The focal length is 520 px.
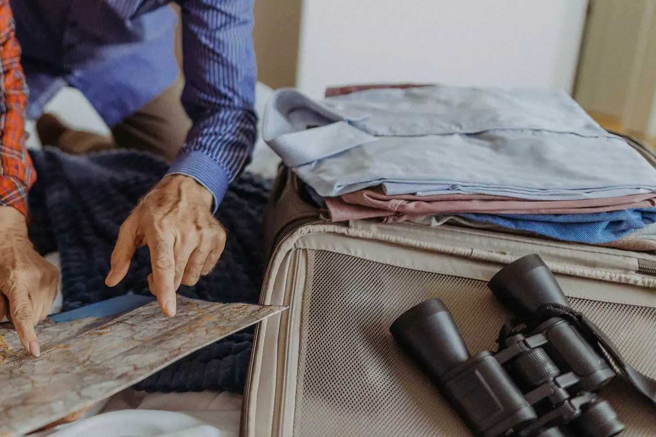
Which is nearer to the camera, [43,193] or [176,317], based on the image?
[176,317]

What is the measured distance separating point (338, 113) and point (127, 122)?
2.37 feet

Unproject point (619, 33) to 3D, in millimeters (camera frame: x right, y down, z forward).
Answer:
(917, -583, 1632)

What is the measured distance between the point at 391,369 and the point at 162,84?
972 mm

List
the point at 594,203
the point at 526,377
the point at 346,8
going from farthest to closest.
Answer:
the point at 346,8
the point at 594,203
the point at 526,377

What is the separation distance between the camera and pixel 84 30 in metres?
0.99

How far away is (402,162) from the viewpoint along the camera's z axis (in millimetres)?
698

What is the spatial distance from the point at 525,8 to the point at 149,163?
1232 millimetres

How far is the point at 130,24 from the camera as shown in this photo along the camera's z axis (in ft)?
3.30

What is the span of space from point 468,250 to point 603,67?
137cm

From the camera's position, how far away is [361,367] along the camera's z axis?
56 cm

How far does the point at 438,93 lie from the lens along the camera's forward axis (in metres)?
0.93

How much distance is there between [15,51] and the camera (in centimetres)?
80

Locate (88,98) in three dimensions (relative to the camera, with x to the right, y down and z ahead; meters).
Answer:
(-0.52, -0.26, 1.13)

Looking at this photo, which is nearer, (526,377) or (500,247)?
(526,377)

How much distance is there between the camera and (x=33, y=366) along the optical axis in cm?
51

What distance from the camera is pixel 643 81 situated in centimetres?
159

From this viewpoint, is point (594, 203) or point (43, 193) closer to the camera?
point (594, 203)

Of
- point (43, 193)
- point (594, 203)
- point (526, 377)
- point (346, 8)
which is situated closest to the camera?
point (526, 377)

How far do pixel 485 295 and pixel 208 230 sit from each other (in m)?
0.37

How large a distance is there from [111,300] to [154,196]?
15 cm

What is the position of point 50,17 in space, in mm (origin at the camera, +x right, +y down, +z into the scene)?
(-532, -386, 996)

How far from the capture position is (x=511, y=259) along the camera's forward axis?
66cm
